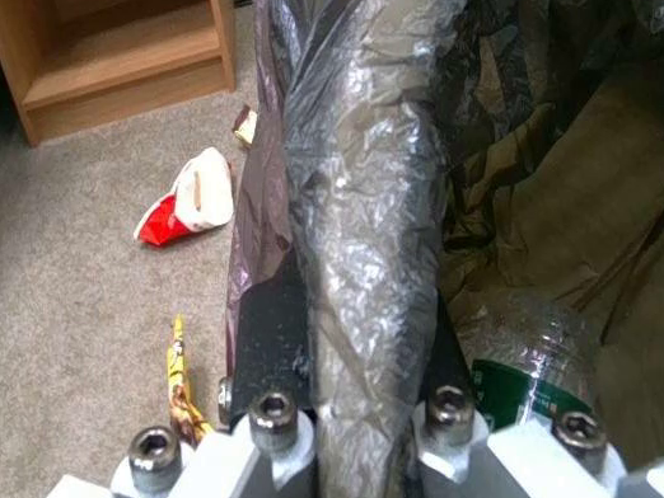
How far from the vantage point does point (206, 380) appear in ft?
2.25

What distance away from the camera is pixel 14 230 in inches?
35.67

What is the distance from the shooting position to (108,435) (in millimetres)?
642

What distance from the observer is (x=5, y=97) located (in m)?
1.15

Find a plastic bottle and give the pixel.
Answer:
(529, 363)

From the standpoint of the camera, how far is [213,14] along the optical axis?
1046 millimetres

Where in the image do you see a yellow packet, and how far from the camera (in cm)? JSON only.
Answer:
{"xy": [182, 376], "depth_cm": 63.0}

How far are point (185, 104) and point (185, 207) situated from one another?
289 millimetres

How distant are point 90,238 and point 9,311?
0.13 metres

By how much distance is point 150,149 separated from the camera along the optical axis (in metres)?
0.99

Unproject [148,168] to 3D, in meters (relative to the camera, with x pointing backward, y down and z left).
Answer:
(-0.960, -0.095, 0.290)

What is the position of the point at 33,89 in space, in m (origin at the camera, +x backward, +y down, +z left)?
(-1.056, -0.211, 0.526)

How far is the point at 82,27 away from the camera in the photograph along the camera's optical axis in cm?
118.5

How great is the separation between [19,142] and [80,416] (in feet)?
1.81

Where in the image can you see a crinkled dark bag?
(384, 137)

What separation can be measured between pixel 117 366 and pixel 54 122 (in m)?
0.50

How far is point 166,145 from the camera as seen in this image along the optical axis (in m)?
1.00
